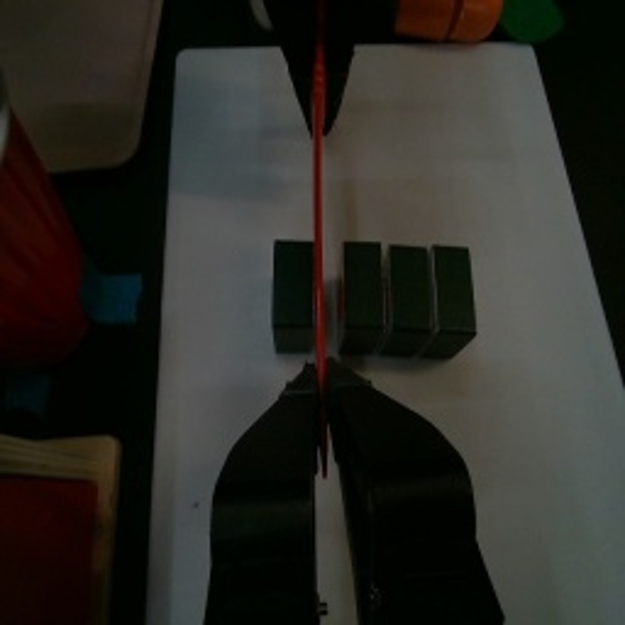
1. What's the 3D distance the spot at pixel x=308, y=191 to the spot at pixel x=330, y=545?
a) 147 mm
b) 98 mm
a
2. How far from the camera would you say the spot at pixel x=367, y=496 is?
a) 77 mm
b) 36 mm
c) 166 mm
a
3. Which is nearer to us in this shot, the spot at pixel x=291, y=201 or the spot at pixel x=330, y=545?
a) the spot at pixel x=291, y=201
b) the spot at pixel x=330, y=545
b
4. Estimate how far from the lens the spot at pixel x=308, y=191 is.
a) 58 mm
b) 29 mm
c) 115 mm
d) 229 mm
d
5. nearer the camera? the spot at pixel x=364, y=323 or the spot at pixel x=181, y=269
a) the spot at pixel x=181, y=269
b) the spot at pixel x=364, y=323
b
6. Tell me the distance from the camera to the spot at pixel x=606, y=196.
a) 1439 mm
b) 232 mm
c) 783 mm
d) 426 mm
b
